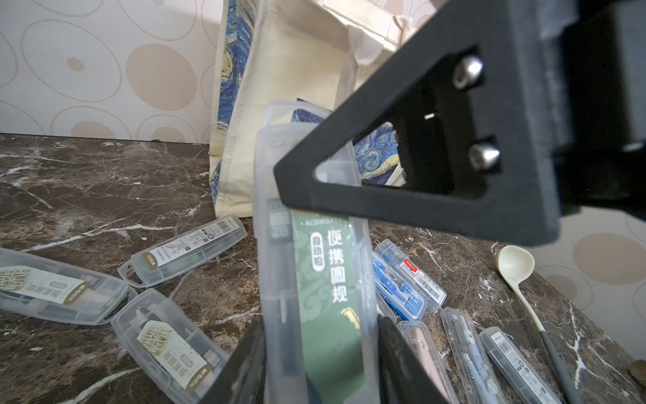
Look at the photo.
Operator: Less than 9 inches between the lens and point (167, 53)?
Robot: No.
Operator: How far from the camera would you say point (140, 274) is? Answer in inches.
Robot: 9.4 inches or so.
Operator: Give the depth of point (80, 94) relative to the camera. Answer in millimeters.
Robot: It's about 365 millimeters away.
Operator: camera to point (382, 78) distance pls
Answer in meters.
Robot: 0.065 meters, roughly.
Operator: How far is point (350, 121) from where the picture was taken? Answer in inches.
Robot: I'd say 2.8 inches.
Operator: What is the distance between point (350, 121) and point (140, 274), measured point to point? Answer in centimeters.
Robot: Roughly 27.7 centimeters.
